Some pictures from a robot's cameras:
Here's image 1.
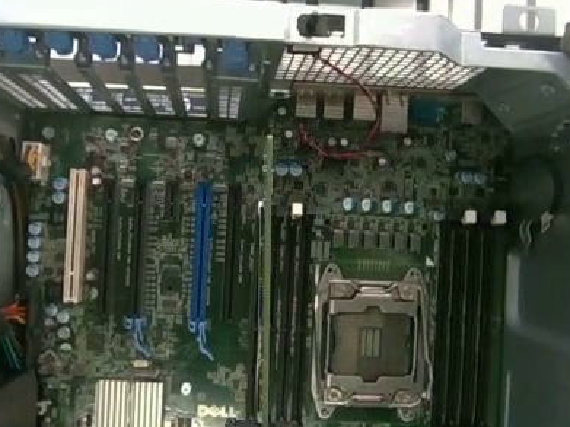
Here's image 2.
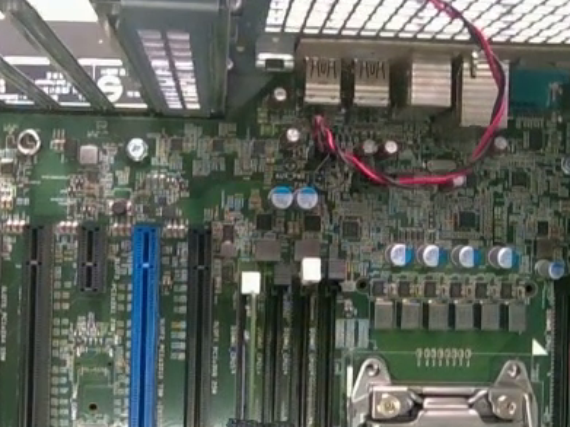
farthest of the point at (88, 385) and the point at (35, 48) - The point at (88, 385).
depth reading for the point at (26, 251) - 8.1 in.
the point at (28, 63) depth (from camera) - 6.2 in.
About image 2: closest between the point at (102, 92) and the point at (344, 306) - The point at (102, 92).
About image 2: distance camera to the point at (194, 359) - 8.4 in.
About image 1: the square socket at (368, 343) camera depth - 15.3 in.
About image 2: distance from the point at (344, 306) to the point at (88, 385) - 4.1 in.
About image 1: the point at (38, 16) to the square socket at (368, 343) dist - 11.0 in.
